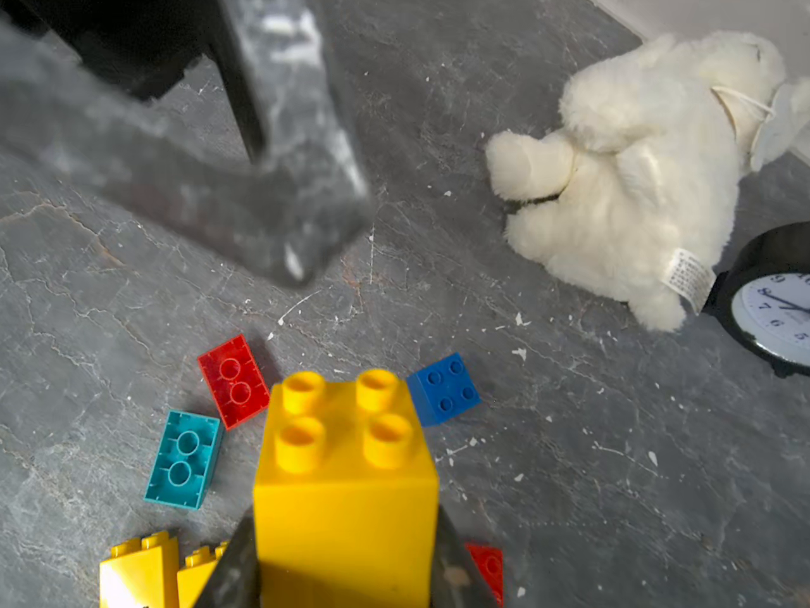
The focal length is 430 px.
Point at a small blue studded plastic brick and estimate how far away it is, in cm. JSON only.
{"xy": [187, 453], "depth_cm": 25.1}
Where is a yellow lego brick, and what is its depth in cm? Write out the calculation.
Location: (347, 477)
Opposite edges: (254, 516), (436, 509)
Apparent span = sqrt((436 - 254)^2 + (516 - 509)^2) = 182 px
Physical span: about 3.0 cm
Depth = focal length * physical span / apparent span = 430 * 3.0 / 182 = 7.1 cm
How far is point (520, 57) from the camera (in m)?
0.417
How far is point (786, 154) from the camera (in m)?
0.411
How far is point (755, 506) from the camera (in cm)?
29.9
